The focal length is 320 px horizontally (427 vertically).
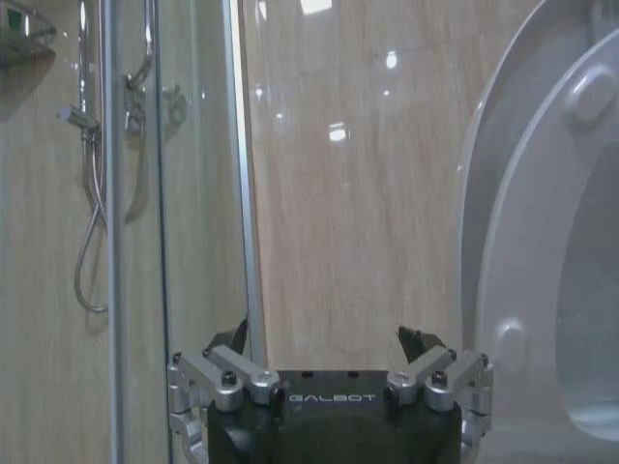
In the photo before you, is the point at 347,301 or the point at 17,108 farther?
the point at 17,108

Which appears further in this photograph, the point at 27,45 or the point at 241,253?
the point at 27,45

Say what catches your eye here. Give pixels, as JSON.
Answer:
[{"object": "shower glass", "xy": [135, 243]}]

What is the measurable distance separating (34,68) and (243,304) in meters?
0.969

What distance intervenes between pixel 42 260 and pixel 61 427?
14.99 inches

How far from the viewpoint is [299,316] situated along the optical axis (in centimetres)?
84.9

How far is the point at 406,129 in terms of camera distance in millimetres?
878

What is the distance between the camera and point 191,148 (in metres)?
0.616

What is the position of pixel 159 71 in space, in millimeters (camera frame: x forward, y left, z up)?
(527, 254, 204)

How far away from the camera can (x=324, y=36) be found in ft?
3.106

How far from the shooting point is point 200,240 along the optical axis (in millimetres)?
615

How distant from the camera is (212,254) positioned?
2.158 feet

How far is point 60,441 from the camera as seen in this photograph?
0.888m

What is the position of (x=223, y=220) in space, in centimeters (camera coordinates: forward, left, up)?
(74.7, 20.6, 2.2)

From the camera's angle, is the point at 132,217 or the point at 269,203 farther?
the point at 269,203

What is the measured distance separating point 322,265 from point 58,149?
0.890m

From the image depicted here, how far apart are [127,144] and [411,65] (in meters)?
0.750

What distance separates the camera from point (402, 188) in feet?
2.824
